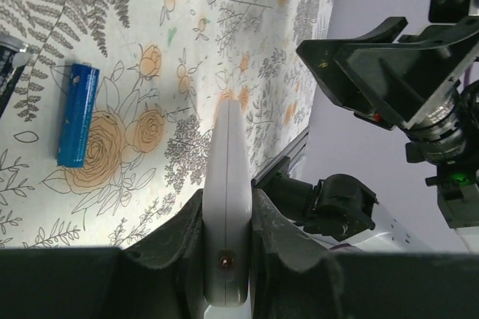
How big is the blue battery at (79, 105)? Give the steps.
True size ≈ 4.2 cm
Endpoints: (70, 167), (86, 65)
Apparent size = √((86 − 70)² + (167 − 65)²) = 103 px
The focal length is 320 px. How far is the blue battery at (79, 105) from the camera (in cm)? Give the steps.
Depth = focal length × true size ÷ apparent size = 320 × 4.2 ÷ 103 = 13.0 cm
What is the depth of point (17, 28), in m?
0.10
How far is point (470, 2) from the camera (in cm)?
26.7
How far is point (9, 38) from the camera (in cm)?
9.7
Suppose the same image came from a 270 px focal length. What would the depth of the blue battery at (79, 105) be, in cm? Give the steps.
Depth = focal length × true size ÷ apparent size = 270 × 4.2 ÷ 103 = 11.0 cm
